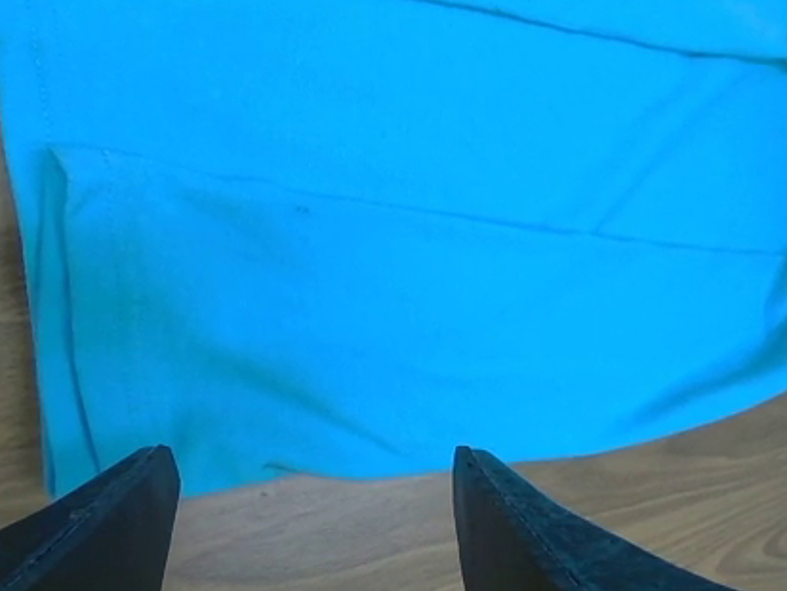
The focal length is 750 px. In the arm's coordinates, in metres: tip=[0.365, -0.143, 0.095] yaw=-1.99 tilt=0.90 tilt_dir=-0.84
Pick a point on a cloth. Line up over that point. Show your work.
Cloth: at (385, 189)
Where the gripper would land: (200, 414)
Error right in the picture ≈ 0.063 m
Error up in the picture ≈ 0.068 m
Picture right, in the arm's axes = (cos(yaw), sin(yaw)) = (cos(-1.99), sin(-1.99)) = (-0.407, -0.913)
Picture up, in the arm's axes = (-sin(yaw), cos(yaw)) = (0.913, -0.407)
Move = error right * picture right + error up * picture up = 0.063 * (-0.407, -0.913) + 0.068 * (0.913, -0.407) = (0.036, -0.085) m
New position = tip + move = (0.365, -0.143) + (0.036, -0.085) = (0.401, -0.228) m
Distance to move = sqrt(0.036^2 + (-0.085)^2) = 0.092 m
Already lined up (within 0.02 m)? 0.092 >= 0.02, so no
